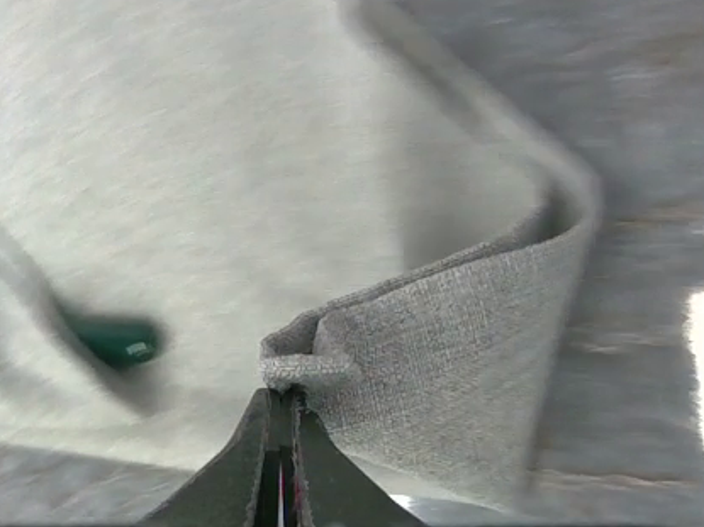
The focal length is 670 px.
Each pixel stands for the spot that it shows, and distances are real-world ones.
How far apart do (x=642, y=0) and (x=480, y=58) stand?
0.140 ft

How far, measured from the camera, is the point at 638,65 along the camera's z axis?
0.616 feet

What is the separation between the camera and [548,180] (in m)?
0.20

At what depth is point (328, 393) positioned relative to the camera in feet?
0.47

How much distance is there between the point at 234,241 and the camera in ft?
0.75

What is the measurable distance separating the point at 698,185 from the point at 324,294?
0.11 meters

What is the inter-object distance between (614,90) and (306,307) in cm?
11.0

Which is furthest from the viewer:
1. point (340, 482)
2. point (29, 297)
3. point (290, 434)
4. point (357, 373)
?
point (29, 297)

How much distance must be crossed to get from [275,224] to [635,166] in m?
0.11

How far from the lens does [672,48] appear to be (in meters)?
0.18

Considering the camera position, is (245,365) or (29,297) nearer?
(245,365)

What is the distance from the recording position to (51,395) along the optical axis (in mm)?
231

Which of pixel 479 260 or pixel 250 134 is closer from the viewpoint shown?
pixel 479 260

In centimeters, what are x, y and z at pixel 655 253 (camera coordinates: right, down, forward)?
(8.1, -0.2, 18.7)

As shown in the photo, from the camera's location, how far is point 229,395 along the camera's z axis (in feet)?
0.76

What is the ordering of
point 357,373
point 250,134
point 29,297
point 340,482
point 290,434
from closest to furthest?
point 340,482 → point 290,434 → point 357,373 → point 250,134 → point 29,297

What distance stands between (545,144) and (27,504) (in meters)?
0.25

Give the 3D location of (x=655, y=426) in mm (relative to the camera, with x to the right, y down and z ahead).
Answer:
(83, 45, 187)

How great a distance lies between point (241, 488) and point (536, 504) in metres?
0.14

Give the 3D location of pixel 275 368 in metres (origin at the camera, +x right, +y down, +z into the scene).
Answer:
(-0.016, 0.022, 0.137)

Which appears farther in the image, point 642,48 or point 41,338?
point 41,338

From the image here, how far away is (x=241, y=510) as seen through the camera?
80mm

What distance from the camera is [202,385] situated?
0.772 feet
